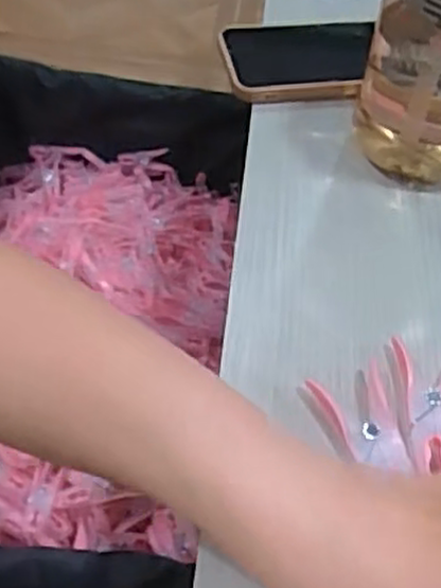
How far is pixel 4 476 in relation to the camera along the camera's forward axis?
739mm

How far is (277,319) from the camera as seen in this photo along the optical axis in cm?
40.1

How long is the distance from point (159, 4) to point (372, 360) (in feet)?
5.41

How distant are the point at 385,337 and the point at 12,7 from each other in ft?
5.52

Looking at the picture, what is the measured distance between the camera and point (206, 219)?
104.4 cm

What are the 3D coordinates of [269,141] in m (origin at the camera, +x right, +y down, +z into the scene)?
(0.031, -0.095, 0.487)

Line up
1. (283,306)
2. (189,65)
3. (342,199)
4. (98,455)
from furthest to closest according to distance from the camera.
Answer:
(189,65) > (342,199) > (283,306) > (98,455)

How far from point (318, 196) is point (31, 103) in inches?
29.40

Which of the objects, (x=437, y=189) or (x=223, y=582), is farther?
(x=437, y=189)

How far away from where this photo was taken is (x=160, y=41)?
175.3 centimetres

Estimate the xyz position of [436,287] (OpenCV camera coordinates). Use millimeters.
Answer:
(115, -3, 413)

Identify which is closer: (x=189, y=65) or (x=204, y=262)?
(x=204, y=262)

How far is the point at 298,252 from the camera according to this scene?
42.8 cm

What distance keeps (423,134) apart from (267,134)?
96 millimetres

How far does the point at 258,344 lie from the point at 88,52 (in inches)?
59.03

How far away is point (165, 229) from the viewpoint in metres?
1.01

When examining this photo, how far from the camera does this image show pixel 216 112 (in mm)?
1063

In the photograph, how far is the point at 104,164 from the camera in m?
1.15

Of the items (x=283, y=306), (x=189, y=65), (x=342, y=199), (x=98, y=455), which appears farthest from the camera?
(x=189, y=65)

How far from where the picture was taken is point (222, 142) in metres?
1.09

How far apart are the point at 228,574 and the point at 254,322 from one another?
130 millimetres

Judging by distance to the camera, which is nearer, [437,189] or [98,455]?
[98,455]

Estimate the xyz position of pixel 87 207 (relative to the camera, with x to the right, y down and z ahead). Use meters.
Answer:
(-0.169, -0.112, 1.022)
